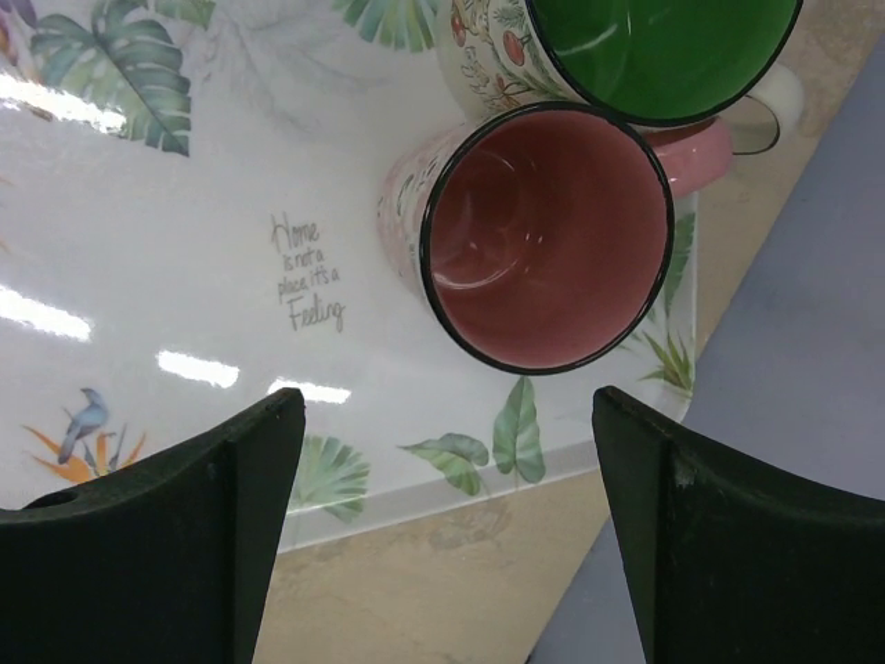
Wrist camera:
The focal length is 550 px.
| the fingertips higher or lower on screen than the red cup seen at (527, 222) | lower |
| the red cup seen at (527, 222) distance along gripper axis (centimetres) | 14 |
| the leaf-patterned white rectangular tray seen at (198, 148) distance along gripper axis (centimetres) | 14 |
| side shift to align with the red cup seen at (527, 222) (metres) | right 0.04 |
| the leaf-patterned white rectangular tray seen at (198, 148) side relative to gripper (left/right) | left |
